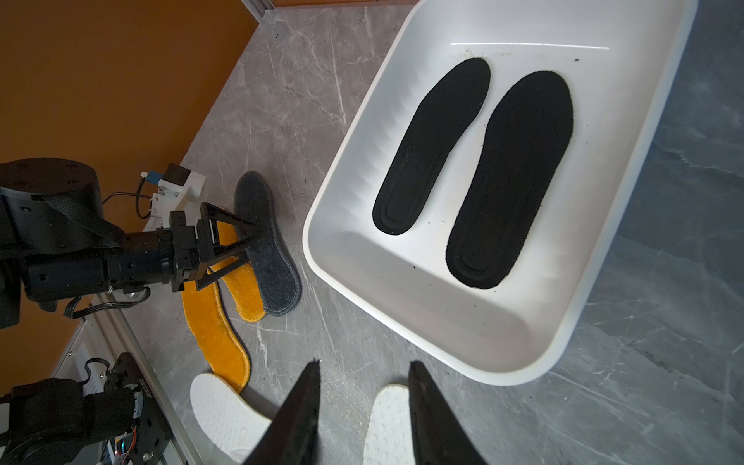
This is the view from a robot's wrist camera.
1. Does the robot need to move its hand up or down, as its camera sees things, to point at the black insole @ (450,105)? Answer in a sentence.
Going by the hand-eye camera, the hand must shift toward the black insole @ (450,105) up.
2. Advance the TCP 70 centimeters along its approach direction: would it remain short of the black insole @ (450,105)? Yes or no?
No
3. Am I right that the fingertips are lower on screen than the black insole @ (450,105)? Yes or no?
Yes.
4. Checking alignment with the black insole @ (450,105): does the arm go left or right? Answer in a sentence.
To grasp the black insole @ (450,105), the jaws have to slide right.
